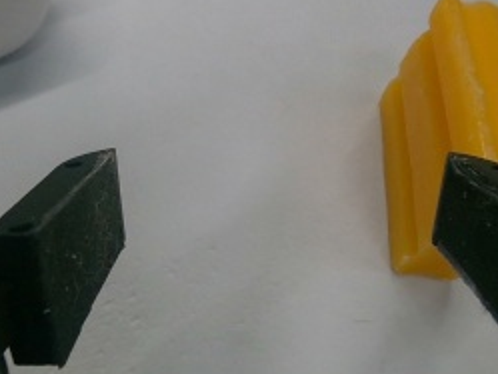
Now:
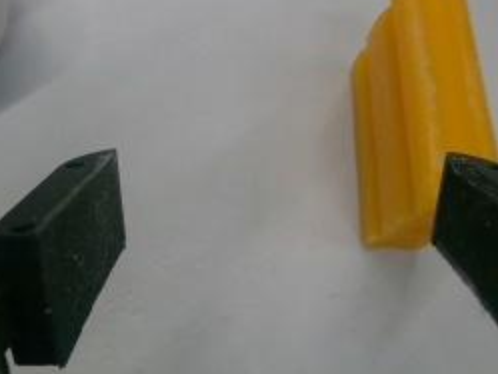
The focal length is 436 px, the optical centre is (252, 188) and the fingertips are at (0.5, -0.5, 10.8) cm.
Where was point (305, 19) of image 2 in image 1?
[335, 50]
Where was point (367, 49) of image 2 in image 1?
[399, 76]
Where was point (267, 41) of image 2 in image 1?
[297, 66]
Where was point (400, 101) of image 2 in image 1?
[441, 110]
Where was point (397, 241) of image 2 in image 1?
[430, 265]
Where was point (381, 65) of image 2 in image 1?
[417, 83]
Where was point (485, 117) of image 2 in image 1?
out of view
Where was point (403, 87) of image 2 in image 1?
[444, 95]
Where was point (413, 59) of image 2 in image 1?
[456, 66]
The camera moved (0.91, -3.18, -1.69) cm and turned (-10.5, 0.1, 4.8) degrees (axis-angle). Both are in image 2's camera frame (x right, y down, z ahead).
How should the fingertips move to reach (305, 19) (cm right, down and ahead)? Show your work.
In image 1: (335, 50)
Lens distortion: small
Without the rotation = (335, 50) rotated by (10.5, -0.1, -4.8) degrees = (325, -52)
Shift in y = -52 − 19 = -71 px
Pixels from centre = -52 − 188 = -240 px
Depth = (focal length × move down − pixels from centre × move ahead) ÷ shift = (436 × (-3.18) − (-240) × (-1.69)) ÷ (-71) = (-1386.48 − 405.6) ÷ (-71) = -1792.08 ÷ (-71) = 25.2 cm
Right of the camera = (x − centre x) × depth ÷ focal length = (305 − 252) × 25.2 ÷ 436 = 3.1 cm
Down from the camera = (y − centre y) × depth ÷ focal length = (19 − 188) × 25.2 ÷ 436 = -9.8 cm
From the fingertips = (right, down, depth) − fingertips = (3.1, -9.8, 25.2) − (0.5, -0.5, 10.8) = (2.6, -9.3, 14.4) cm
Between the fingers? no
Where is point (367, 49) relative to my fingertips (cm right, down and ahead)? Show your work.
In image 1: (399, 76)
Lens distortion: small
Without the rotation = (399, 76) rotated by (10.5, -0.1, -4.8) degrees = (394, -27)
Shift in y = -27 − 49 = -76 px
Pixels from centre = -27 − 188 = -215 px
Depth = (focal length × move down − pixels from centre × move ahead) ÷ shift = (436 × (-3.18) − (-215) × (-1.69)) ÷ (-76) = (-1386.48 − 363.35) ÷ (-76) = -1749.83 ÷ (-76) = 23.0 cm
Right of the camera = (x − centre x) × depth ÷ focal length = (367 − 252) × 23.0 ÷ 436 = 6.1 cm
Down from the camera = (y − centre y) × depth ÷ focal length = (49 − 188) × 23.0 ÷ 436 = -7.3 cm
From the fingertips = (right, down, depth) − fingertips = (6.1, -7.3, 23.0) − (0.5, -0.5, 10.8) = (5.6, -6.8, 12.2) cm
Between the fingers? no
